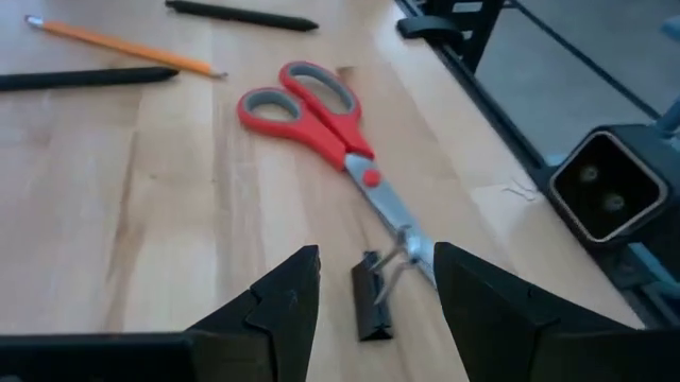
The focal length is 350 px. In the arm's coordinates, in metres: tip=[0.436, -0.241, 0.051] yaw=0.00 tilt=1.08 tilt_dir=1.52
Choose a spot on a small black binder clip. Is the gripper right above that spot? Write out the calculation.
Small black binder clip: at (373, 300)
Going straight down, the gripper lands at: (356, 316)
Error right in the image ≈ 0.007 m
Error up in the image ≈ 0.005 m
Image right, in the arm's axes = (cos(yaw), sin(yaw)) = (cos(0.00), sin(0.00)) = (1.000, 0.000)
Image up, in the arm's axes = (-sin(yaw), cos(yaw)) = (0.000, 1.000)
Move = error right · image right + error up · image up = 0.007 · (1.000, 0.000) + 0.005 · (0.000, 1.000) = (0.007, 0.005) m
New position = tip + move = (0.436, -0.241) + (0.007, 0.005) = (0.443, -0.236) m
Distance to move = √(0.007² + 0.005²) = 0.009 m
Lined up (within 0.02 m)? 0.009 < 0.02, so yes
